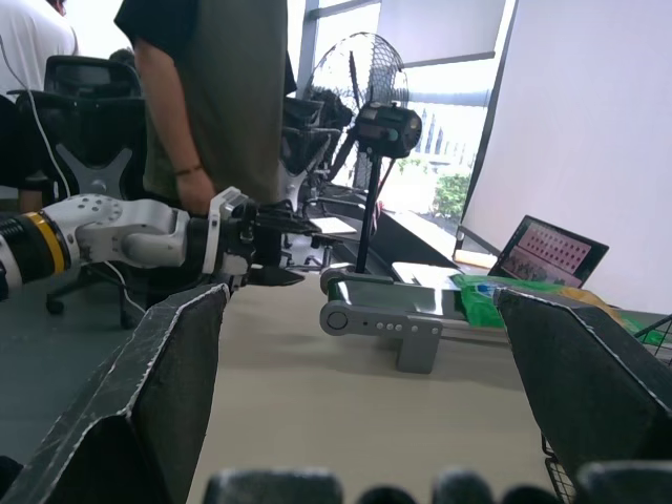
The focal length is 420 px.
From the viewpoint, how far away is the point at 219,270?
40.6 cm

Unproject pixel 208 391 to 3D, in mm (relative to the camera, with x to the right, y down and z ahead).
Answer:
(-25, 29, 85)

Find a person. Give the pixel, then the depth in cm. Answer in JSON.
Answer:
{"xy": [209, 96], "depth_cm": 91.5}

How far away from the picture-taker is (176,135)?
906mm

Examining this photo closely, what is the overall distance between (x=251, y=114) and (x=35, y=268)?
2.261 feet

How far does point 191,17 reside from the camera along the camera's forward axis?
2.891ft

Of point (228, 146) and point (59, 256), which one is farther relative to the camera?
point (228, 146)

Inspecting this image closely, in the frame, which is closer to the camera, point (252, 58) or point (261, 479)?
point (261, 479)

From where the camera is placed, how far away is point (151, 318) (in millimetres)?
73

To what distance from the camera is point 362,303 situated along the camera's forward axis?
468mm

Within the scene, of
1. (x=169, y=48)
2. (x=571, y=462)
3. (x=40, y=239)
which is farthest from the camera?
(x=169, y=48)

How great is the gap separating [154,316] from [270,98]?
966 mm

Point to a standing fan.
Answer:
(374, 117)

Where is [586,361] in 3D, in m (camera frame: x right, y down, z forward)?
(0.044, 0.019, 0.070)

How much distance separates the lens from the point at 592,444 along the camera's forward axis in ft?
0.23

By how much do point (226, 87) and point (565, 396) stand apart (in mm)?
970

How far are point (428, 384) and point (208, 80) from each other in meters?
0.79

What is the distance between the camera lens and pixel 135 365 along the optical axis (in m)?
0.06

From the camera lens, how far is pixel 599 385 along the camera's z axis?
0.07 m
